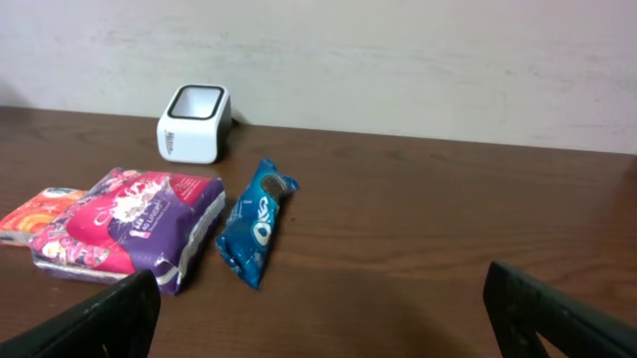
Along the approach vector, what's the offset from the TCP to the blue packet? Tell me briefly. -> Something like 177 mm.
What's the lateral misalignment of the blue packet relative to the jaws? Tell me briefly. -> Roughly 67 mm left for the blue packet.
